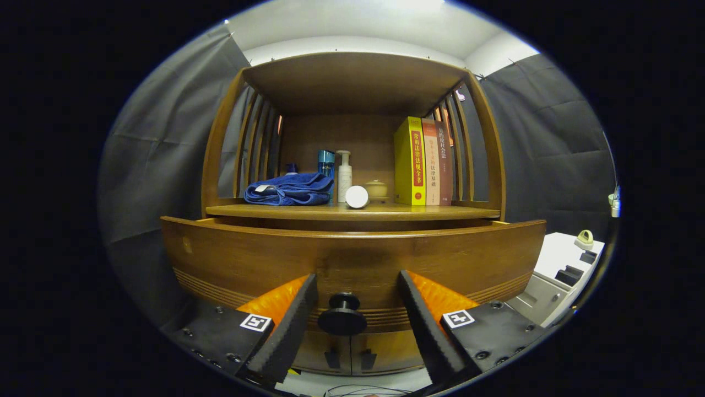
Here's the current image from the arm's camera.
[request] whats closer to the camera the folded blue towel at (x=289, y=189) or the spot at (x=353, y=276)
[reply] the spot at (x=353, y=276)
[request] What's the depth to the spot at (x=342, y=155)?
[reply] 21.8 inches
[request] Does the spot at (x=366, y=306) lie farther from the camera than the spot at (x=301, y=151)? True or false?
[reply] false
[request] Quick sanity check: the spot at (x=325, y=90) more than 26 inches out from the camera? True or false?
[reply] false
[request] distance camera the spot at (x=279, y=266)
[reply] 6.0 inches
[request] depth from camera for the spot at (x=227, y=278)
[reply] 6.0 inches
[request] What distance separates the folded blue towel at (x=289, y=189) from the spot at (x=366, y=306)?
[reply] 11.0 inches
